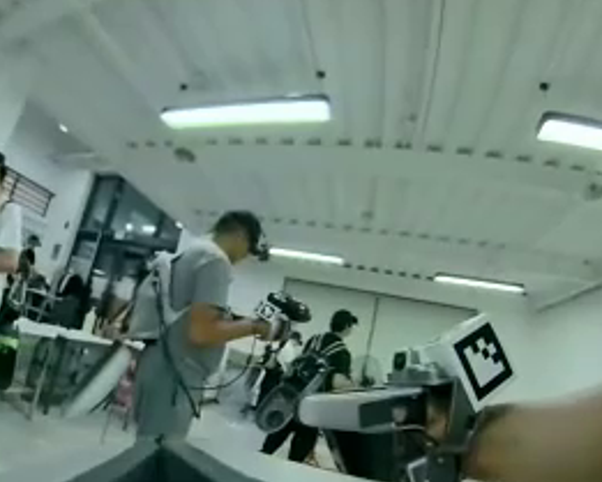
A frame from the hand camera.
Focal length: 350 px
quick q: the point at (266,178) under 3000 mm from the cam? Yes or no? no
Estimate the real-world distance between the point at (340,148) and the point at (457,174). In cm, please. 103.6 cm
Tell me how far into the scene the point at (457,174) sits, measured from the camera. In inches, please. 124.8 in
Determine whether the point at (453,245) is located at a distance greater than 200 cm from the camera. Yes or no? yes
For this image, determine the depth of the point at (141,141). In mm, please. 3330 mm
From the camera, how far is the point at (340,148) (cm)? 308.9 cm
